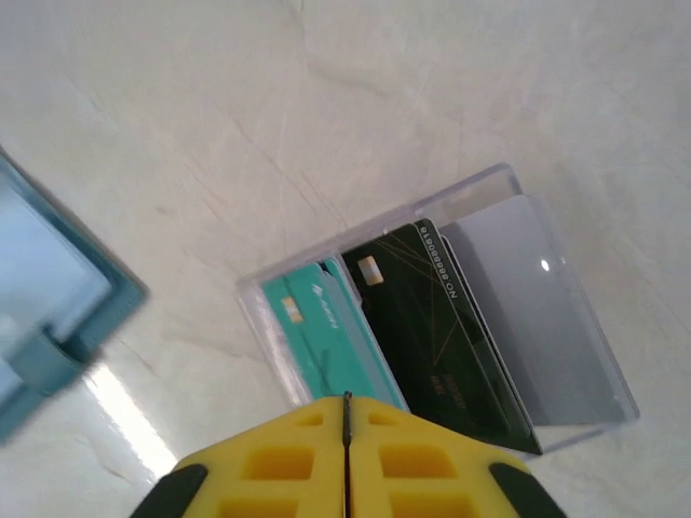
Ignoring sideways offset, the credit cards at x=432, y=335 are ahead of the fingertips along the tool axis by 6.2 centimetres.
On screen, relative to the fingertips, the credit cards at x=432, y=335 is higher.
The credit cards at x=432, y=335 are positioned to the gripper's right.
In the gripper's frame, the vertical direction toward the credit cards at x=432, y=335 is down.
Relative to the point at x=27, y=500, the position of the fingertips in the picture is higher.
